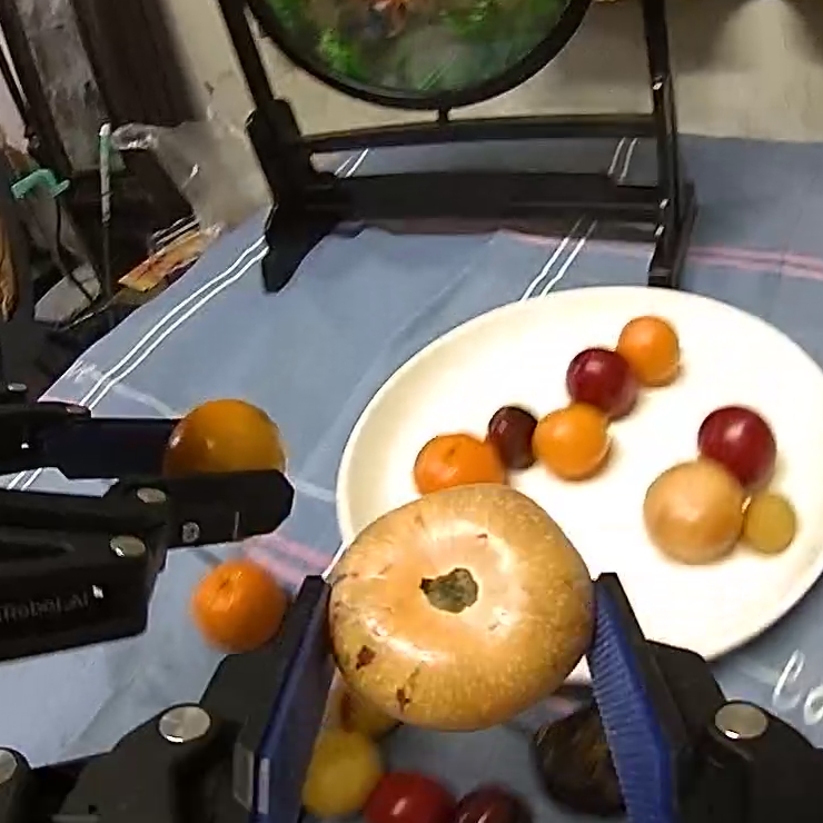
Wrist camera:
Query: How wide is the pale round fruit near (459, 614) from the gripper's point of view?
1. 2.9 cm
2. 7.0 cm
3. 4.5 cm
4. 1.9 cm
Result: 3
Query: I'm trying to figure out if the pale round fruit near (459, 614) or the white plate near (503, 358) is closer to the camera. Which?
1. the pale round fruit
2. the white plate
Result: 1
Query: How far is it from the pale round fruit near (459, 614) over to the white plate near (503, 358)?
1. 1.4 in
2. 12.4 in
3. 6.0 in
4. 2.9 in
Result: 2
